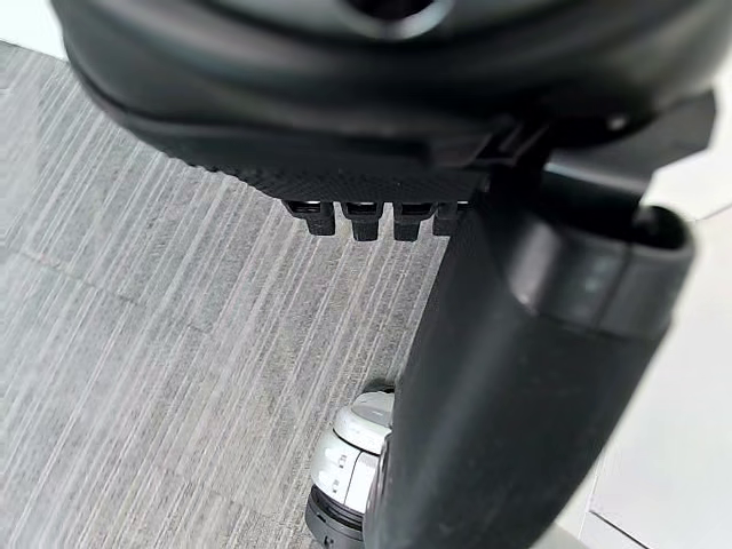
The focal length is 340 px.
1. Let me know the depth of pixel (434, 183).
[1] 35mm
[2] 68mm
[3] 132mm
2
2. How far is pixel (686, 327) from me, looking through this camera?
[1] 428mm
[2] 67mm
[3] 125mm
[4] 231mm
1
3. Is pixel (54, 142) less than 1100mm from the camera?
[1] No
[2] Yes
2
